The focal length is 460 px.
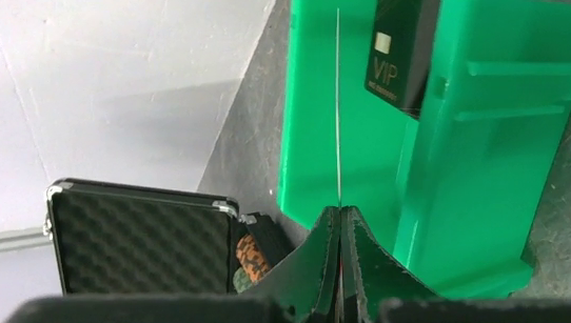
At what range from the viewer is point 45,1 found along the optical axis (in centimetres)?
40.9

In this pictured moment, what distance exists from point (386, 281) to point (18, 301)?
37.83 inches

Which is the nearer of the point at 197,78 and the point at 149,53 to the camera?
the point at 149,53

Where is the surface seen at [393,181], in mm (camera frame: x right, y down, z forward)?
(68, 13, 280)

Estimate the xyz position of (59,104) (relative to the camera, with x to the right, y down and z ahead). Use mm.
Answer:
(-257, -66, 560)

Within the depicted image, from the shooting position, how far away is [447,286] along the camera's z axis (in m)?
0.170

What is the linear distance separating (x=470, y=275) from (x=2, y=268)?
36.91 inches

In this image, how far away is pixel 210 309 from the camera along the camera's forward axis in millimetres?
34

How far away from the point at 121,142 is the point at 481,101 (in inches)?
24.27

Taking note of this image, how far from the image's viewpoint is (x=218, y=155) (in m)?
0.728

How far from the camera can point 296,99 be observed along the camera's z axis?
0.770 ft

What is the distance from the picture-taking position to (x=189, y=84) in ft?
1.875

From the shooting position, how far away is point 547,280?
188 millimetres

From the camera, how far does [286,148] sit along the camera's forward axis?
247 millimetres

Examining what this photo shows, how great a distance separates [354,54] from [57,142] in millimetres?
526

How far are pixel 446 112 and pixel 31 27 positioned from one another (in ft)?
1.379

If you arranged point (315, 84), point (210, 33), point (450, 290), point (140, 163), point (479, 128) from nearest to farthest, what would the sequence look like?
1. point (479, 128)
2. point (450, 290)
3. point (315, 84)
4. point (210, 33)
5. point (140, 163)

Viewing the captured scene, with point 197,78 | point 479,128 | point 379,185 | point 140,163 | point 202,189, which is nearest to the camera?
point 479,128

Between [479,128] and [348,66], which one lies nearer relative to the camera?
[479,128]

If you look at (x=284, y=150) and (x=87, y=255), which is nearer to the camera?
(x=284, y=150)

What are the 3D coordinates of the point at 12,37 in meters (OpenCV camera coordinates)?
(-0.242, -0.111, 0.440)

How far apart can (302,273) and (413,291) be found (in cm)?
2.2

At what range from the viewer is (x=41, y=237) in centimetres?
92.6
